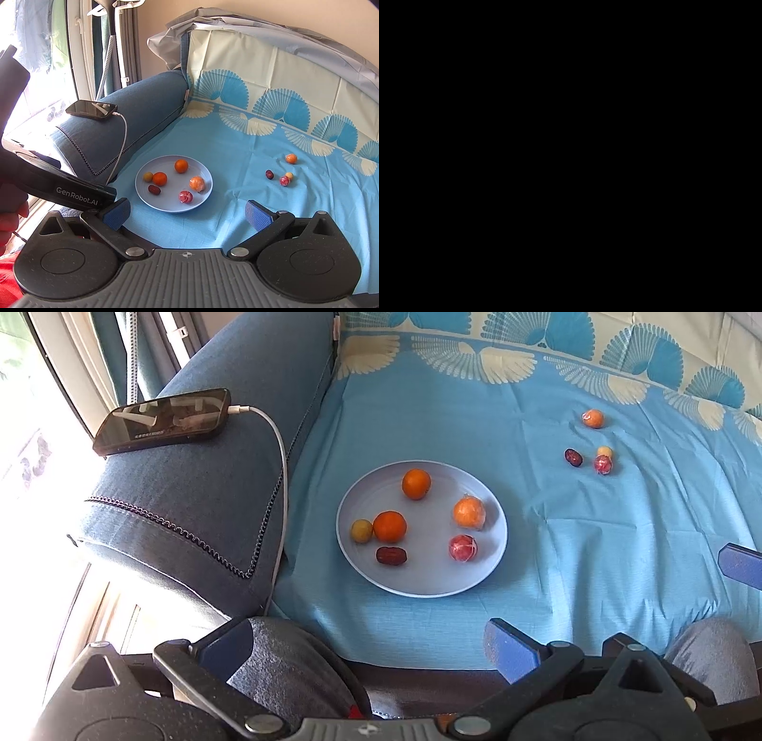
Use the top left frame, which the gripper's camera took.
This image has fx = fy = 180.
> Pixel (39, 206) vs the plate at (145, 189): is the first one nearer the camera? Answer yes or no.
No
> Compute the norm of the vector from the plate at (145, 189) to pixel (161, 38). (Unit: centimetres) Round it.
Around 71 centimetres
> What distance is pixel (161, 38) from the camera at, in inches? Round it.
Around 28 inches
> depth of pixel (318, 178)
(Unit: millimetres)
Around 489 millimetres
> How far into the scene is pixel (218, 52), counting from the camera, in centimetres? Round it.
Around 69 centimetres
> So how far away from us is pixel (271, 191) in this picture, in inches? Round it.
Around 18 inches
